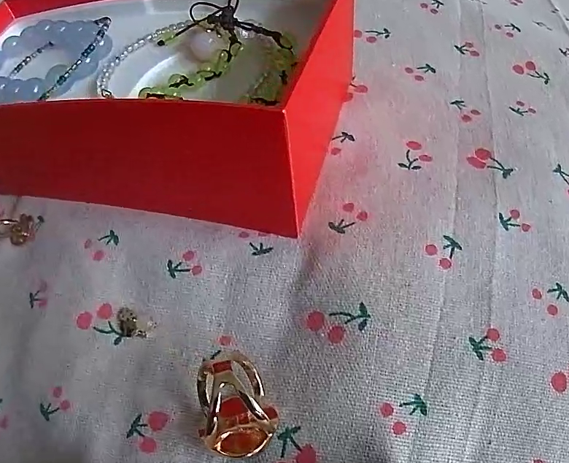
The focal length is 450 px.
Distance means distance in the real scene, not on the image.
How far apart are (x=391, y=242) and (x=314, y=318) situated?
1.40 inches

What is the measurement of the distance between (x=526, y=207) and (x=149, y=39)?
0.15 m

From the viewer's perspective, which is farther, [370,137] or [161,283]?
[370,137]

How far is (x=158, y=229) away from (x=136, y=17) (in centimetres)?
10.0

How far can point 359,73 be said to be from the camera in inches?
7.57

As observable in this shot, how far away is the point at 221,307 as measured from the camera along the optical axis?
0.453 feet

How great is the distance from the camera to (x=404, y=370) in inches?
4.73

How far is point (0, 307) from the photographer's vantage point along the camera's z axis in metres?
0.15

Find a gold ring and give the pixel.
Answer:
(233, 411)

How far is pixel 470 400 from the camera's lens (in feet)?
0.38

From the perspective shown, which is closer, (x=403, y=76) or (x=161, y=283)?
(x=161, y=283)

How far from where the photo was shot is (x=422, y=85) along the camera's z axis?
0.607ft

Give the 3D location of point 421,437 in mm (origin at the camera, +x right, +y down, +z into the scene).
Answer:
(39, 55, 111)

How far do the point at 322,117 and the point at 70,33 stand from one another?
0.12 metres

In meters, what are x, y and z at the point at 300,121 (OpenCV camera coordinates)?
(0.005, -0.030, 0.120)

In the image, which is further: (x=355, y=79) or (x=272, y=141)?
(x=355, y=79)

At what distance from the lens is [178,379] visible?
127mm

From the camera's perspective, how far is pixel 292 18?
15.5 centimetres
